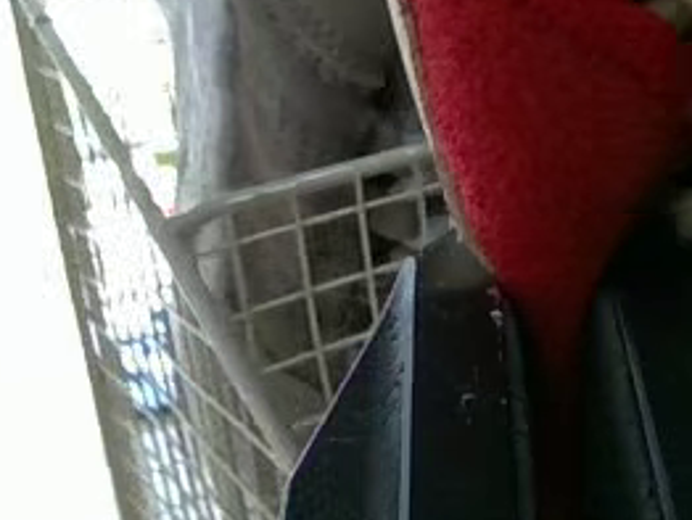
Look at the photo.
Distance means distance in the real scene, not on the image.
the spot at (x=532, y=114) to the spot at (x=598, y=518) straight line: 0.029 m.
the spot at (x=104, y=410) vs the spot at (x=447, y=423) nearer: The spot at (x=447, y=423).
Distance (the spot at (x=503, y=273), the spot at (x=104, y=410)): 0.238 m.
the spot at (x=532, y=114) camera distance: 0.069 m.
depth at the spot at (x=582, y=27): 0.066 m.
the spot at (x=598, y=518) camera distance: 0.075 m.
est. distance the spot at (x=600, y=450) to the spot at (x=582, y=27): 0.029 m.
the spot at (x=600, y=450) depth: 0.073 m.
